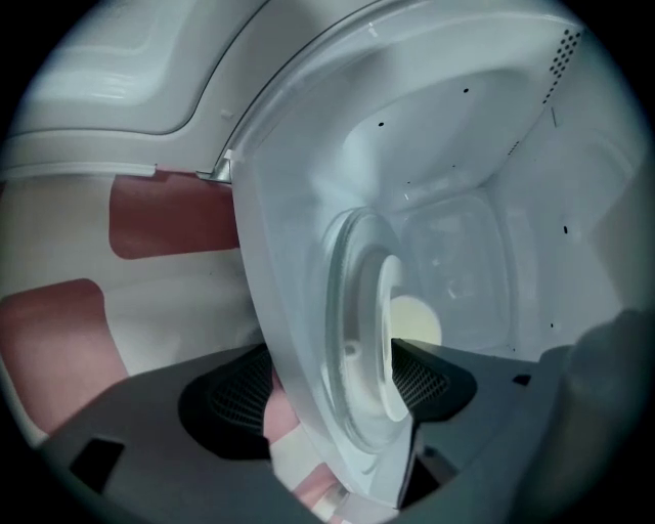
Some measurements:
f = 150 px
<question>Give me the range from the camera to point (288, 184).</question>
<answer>~3.0in</answer>
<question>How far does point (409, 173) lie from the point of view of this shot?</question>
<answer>~6.2in</answer>
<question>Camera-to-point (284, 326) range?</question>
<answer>~2.6in</answer>
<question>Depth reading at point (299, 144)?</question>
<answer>~2.6in</answer>
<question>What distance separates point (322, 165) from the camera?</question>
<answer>~3.5in</answer>
